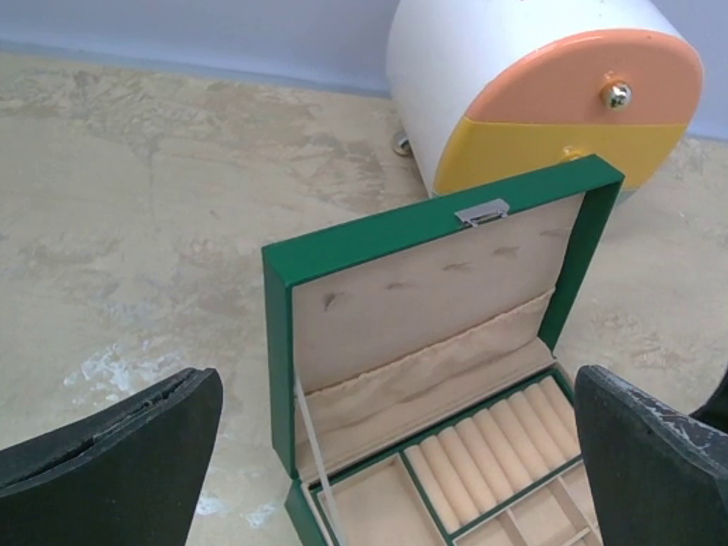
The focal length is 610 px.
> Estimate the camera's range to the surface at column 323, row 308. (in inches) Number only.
12.8
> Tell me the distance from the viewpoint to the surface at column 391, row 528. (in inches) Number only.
15.6
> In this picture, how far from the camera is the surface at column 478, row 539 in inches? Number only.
15.6
